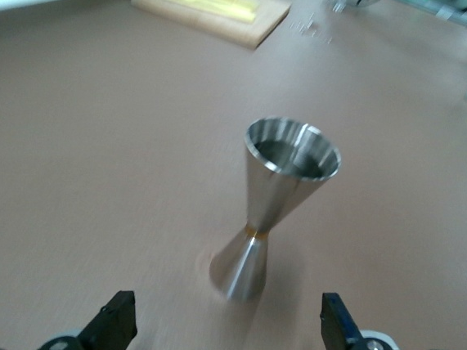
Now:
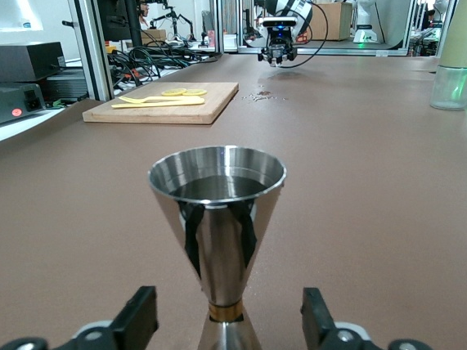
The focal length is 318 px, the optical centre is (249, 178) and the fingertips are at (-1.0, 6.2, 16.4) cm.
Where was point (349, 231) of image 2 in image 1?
[351, 194]
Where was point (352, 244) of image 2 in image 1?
[349, 206]
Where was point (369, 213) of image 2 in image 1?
[371, 185]
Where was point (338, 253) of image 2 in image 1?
[336, 209]
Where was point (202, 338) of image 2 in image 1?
[230, 244]
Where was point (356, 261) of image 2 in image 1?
[348, 220]
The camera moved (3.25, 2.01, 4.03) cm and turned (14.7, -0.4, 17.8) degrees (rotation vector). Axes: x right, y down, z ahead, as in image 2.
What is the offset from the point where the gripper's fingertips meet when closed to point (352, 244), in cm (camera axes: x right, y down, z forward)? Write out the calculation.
In image 1: (349, 206)
Lens distortion: small
Without the rotation = (349, 206) rotated by (-14.7, 0.4, -17.8) degrees = (373, 256)
Disparity in x = 373 - 352 = 21 px
Pixels from centre = 373 - 249 = 124 px
Depth = (focal length · move right - pixels from centre · move ahead) / disparity = (318 · 3.25 - 124 · 4.03) / 21 = (1033.5 - 499.72) / 21 = 533.78 / 21 = 25.4 cm
Right of the camera = (x - centre x) · depth / focal length = (352 - 249) · 25.4 / 318 = 8.2 cm
Down from the camera = (y - centre y) · depth / focal length = (244 - 178) · 25.4 / 318 = 5.3 cm
Offset = (right, down, depth) - fingertips = (8.2, 5.3, 25.4) - (-1.0, 6.2, 16.4) = (9.2, -0.9, 9.0) cm
Would the fingertips close on that exact spot? no
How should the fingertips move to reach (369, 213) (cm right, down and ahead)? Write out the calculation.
In image 1: (371, 185)
Lens distortion: small
Without the rotation = (371, 185) rotated by (-14.7, 0.4, -17.8) degrees = (385, 228)
Disparity in x = 385 - 369 = 16 px
Pixels from centre = 385 - 249 = 136 px
Depth = (focal length · move right - pixels from centre · move ahead) / disparity = (318 · 3.25 - 136 · 4.03) / 16 = (1033.5 - 548.08) / 16 = 485.42 / 16 = 30.3 cm
Right of the camera = (x - centre x) · depth / focal length = (369 - 249) · 30.3 / 318 = 11.4 cm
Down from the camera = (y - centre y) · depth / focal length = (213 - 178) · 30.3 / 318 = 3.3 cm
Offset = (right, down, depth) - fingertips = (11.4, 3.3, 30.3) - (-1.0, 6.2, 16.4) = (12.4, -2.9, 13.9) cm
Would the fingertips close on that exact spot? no
